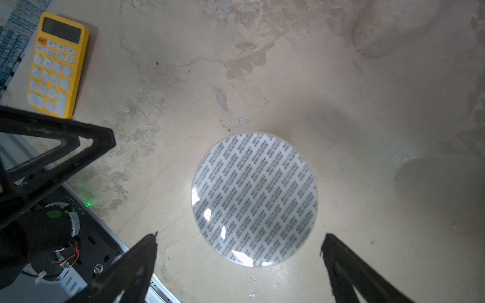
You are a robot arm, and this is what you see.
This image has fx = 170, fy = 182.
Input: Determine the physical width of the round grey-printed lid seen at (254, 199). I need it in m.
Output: 0.084 m
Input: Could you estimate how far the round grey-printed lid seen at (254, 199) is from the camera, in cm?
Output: 11.3 cm
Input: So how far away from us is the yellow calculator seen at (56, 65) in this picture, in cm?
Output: 26.4 cm
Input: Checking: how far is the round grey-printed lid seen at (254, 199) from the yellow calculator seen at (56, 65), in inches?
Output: 14.3 in
